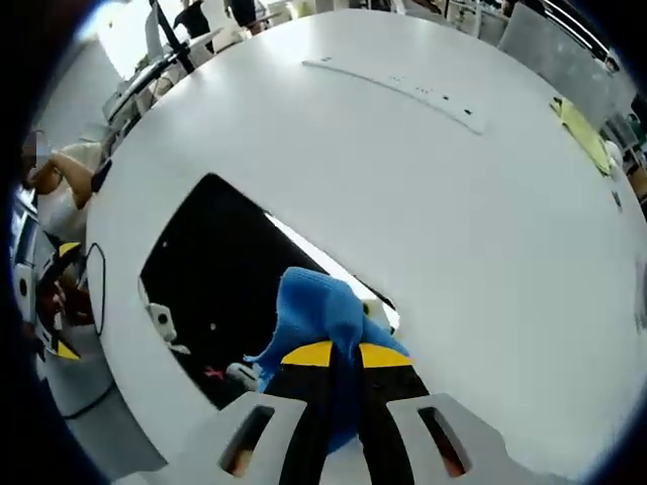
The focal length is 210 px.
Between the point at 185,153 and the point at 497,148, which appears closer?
the point at 497,148

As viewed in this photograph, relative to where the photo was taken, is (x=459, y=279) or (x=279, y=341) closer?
(x=279, y=341)

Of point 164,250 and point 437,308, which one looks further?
point 164,250

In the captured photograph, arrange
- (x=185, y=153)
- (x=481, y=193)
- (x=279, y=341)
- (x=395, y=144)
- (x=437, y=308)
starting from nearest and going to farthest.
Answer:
(x=279, y=341) < (x=437, y=308) < (x=481, y=193) < (x=395, y=144) < (x=185, y=153)

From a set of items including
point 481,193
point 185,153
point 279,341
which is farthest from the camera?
point 185,153

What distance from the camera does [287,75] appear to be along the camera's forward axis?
0.246 m

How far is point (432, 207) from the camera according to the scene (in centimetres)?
15.7

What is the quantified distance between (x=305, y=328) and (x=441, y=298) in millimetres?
95

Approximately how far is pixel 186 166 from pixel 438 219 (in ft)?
0.947

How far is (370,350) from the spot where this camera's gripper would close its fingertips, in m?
0.032

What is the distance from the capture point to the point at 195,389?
13.1 cm

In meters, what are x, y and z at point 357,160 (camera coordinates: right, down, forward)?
(0.019, -0.077, 0.177)

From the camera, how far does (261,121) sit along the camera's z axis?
21.2 cm

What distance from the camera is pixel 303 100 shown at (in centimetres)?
21.5

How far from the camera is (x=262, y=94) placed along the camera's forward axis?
0.768ft

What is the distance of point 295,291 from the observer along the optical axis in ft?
0.401

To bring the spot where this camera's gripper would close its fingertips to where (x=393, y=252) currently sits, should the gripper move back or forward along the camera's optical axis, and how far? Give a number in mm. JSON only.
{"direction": "forward", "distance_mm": 23}

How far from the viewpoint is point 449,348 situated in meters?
0.125

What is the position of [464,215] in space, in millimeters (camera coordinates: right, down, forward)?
(106, -26, 152)

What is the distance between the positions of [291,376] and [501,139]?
0.299 m

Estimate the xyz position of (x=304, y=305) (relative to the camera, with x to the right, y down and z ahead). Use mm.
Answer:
(-18, 34, 119)

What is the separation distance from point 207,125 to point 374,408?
0.350m

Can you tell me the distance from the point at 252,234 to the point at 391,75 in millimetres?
280

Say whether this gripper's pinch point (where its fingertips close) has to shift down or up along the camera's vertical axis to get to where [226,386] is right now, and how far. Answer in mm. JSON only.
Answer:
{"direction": "down", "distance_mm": 56}

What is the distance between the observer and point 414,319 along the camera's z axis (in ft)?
0.443

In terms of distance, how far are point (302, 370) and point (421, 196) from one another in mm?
150

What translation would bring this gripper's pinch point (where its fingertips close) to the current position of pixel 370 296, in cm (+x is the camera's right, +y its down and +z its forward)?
(1.2, -2.1, 1.6)
